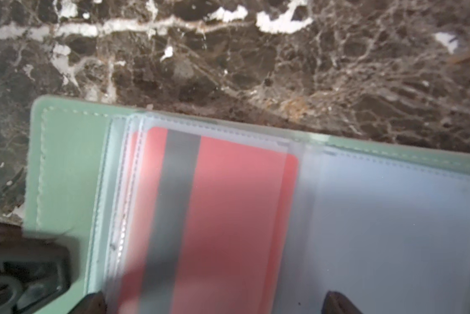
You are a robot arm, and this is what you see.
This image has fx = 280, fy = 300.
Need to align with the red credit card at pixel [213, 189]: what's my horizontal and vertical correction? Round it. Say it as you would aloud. right by zero centimetres and up by three centimetres
